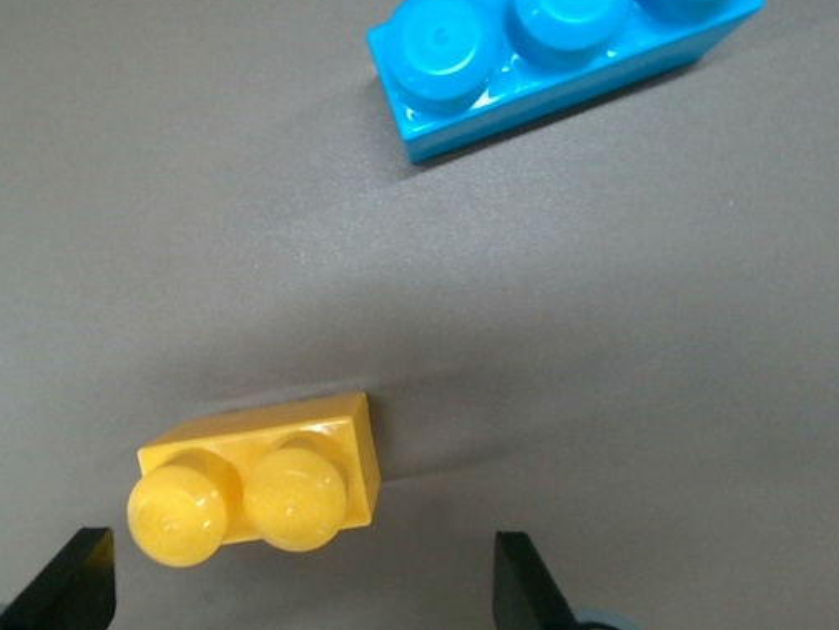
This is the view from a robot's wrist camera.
Q1. wrist camera: gripper needs up or down to point at the block near (256, 482)?
A1. Up.

Q2. how far left or right do the fingers have to go to be in line with the block near (256, 482)
Answer in millimeters.
A2. Left by 12 millimetres.

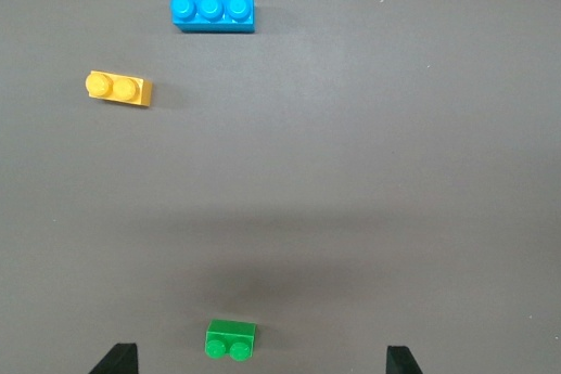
Q3. wrist camera: gripper needs up or down to point at the yellow block?
A3. Up.

Q4. how far left or right do the fingers have to go to be in line with the green brick
Answer in millimeters.
A4. Left by 70 millimetres.

